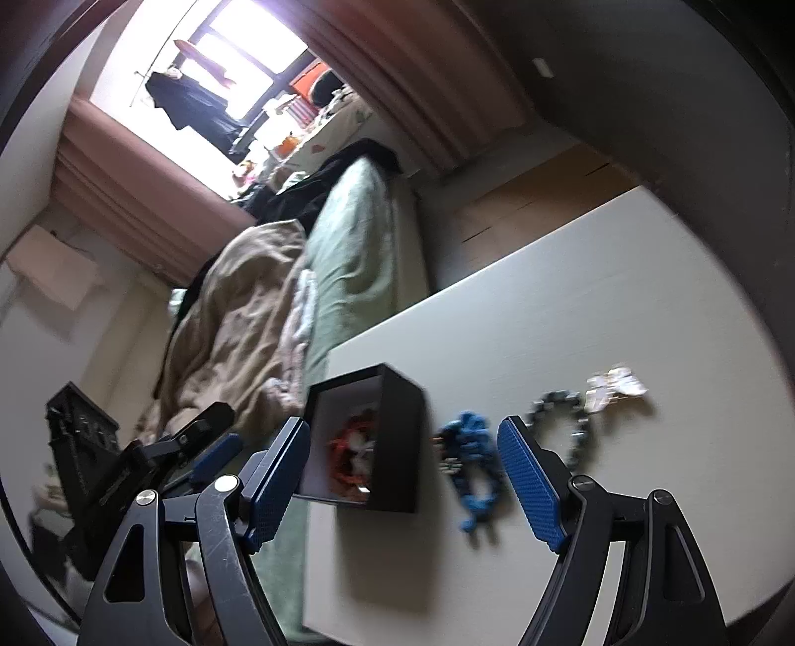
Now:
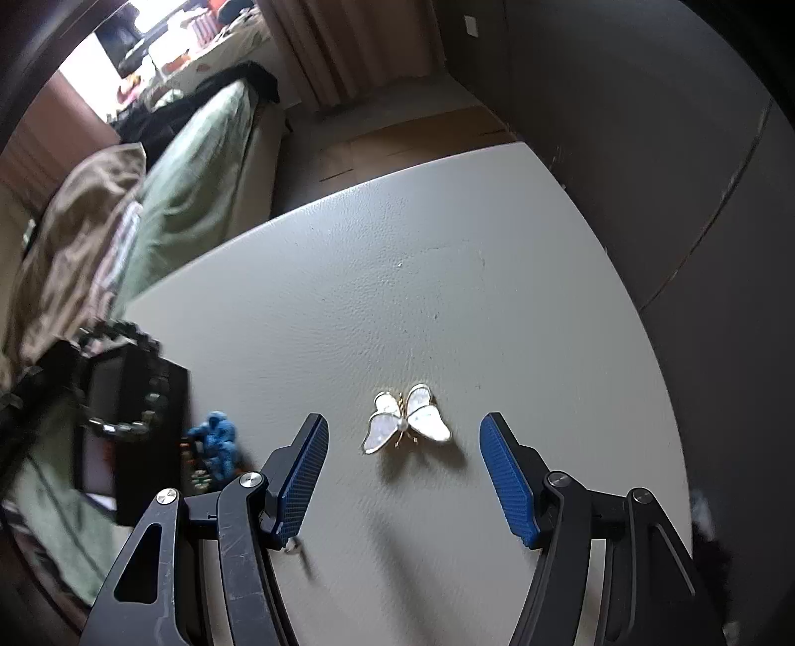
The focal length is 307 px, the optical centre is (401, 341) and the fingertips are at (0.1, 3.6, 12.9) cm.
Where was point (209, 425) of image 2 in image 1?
[461, 421]
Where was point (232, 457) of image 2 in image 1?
[491, 438]
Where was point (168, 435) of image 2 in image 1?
[411, 436]
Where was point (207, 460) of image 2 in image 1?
[463, 446]
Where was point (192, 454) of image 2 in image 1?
[445, 445]
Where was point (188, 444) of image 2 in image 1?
[442, 437]
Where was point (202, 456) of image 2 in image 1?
[459, 444]
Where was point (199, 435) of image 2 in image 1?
[454, 428]
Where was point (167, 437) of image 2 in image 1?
[409, 438]
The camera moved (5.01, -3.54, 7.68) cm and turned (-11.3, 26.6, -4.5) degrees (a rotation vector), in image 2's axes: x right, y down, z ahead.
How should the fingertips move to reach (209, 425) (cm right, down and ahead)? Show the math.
Match in image 1: (461, 421)
Lens distortion: too large to triangulate
Depth by eye ≈ 15.0 cm
Right of the camera ≈ -11.3 cm
Down from the camera ≈ 4.9 cm
From the fingertips = (right, down, depth) - fingertips = (-11.3, 4.9, 15.0) - (0.1, 3.6, 12.9) = (-11.4, 1.3, 2.1) cm
Would closing now pinch that exact spot? no
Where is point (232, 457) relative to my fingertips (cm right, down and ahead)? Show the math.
Match in image 1: (491, 438)
Lens distortion: too large to triangulate
Depth by eye ≈ 14.1 cm
Right of the camera ≈ -9.3 cm
Down from the camera ≈ 6.3 cm
From the fingertips = (right, down, depth) - fingertips = (-9.3, 6.3, 14.1) - (0.1, 3.6, 12.9) = (-9.4, 2.7, 1.2) cm
Would closing now pinch that exact spot? no
